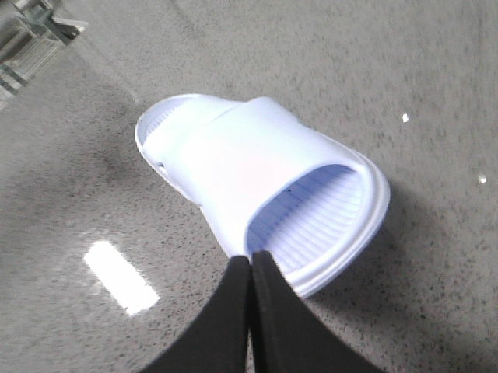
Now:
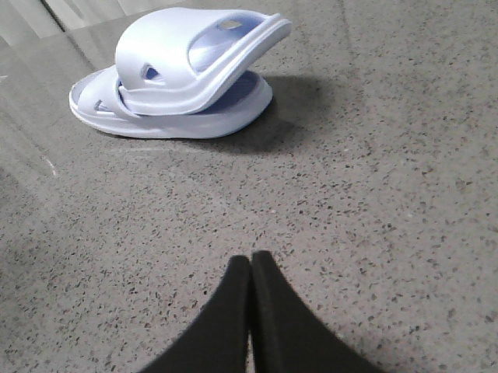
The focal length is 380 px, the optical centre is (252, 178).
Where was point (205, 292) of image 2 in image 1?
out of view
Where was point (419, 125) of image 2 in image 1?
out of view
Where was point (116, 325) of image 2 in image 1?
out of view
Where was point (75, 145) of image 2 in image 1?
[140, 182]
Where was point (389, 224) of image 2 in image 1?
out of view
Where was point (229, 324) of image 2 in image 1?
on the gripper
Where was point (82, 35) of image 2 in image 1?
out of view
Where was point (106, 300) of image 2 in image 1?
out of view
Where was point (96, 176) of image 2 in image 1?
[154, 246]
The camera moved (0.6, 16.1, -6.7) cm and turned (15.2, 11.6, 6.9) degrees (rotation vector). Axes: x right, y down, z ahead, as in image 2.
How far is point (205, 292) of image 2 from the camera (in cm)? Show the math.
In image 1: out of view, so can't triangulate
Depth ~ 21.5 cm
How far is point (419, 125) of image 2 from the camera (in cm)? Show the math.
In image 1: out of view, so can't triangulate
Depth ~ 24.3 cm
